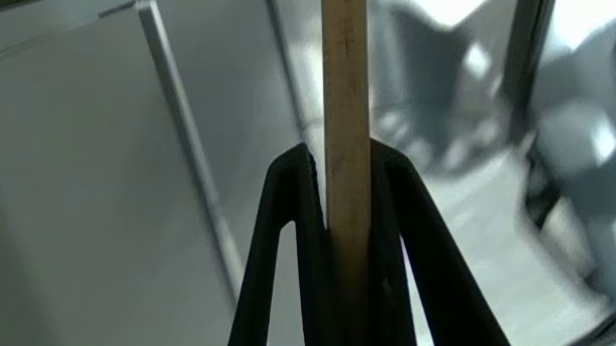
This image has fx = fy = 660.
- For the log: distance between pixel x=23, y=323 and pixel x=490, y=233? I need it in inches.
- About 32.2in apart.
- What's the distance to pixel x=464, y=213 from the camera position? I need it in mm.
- About 993mm.
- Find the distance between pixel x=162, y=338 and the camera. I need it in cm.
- Close to 40.4cm.
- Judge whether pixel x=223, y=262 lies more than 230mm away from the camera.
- yes
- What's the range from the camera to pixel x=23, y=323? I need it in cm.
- Looks like 29.3cm.
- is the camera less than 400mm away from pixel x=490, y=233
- no
